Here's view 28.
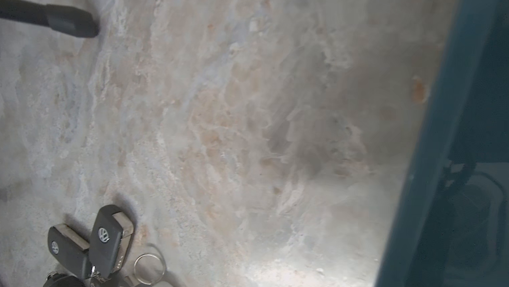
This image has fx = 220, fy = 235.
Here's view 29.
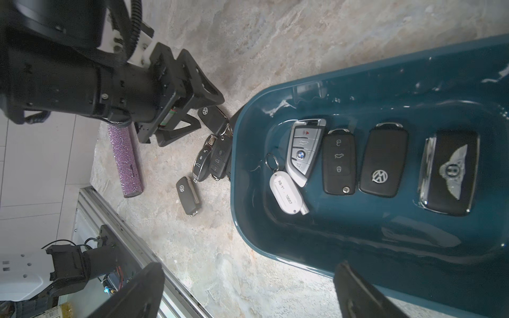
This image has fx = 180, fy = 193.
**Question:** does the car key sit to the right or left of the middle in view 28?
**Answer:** left

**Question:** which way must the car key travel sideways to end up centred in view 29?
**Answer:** left

